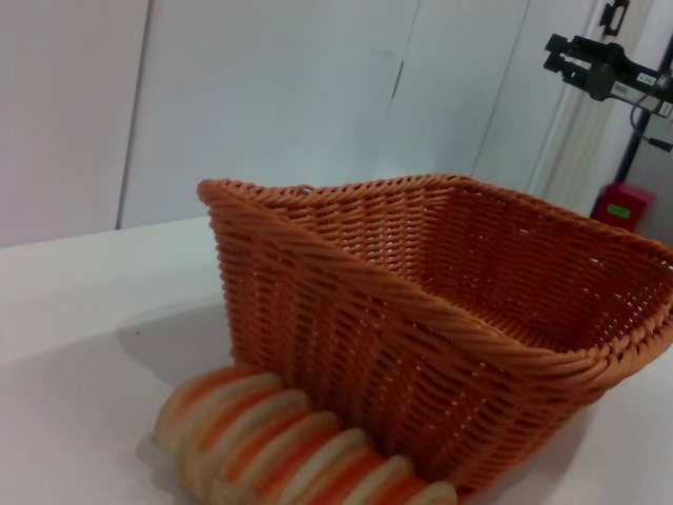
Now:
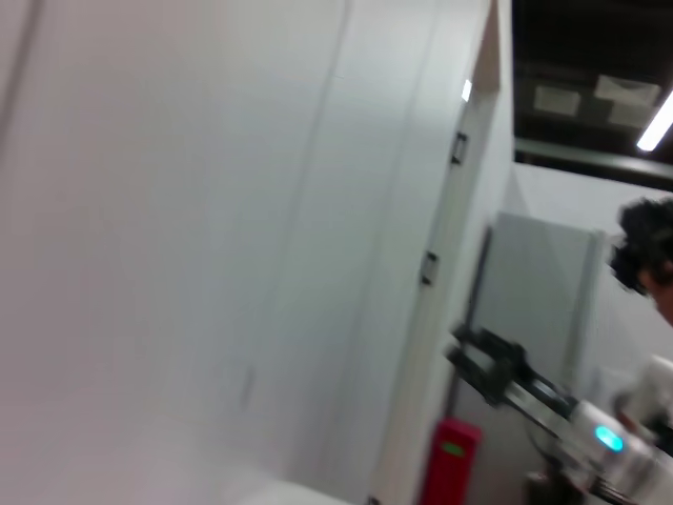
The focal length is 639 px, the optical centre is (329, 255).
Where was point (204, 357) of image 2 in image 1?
[358, 39]
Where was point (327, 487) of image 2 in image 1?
hidden
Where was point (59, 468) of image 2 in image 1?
[248, 104]
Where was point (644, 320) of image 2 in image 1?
out of view
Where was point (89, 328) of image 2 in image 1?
out of view
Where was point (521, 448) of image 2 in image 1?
out of view
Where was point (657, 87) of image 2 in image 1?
out of view
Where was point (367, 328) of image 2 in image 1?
[524, 52]
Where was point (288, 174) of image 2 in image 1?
out of view
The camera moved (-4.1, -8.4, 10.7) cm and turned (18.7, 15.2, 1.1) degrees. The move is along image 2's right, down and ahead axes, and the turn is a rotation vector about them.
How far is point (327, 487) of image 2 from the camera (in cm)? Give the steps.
In image 1: hidden, so can't triangulate
Depth ≈ 95.6 cm
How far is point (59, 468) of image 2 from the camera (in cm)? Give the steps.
In image 1: (248, 104)
Lens distortion: small
With the camera's turn undone = (248, 104) rotated by (-18.7, -15.2, -1.1) degrees = (67, 317)
Parallax in y = 317 − 468 = -151 px
Pixels from centre = 317 − 255 = 62 px
Depth = (focal length × move down − pixels from centre × move ahead) / parallax = (639 × (-8.4) − 62 × 10.7) / (-151) = (-5367.6 − 663.4) / (-151) = -6031 / (-151) = 39.9 cm
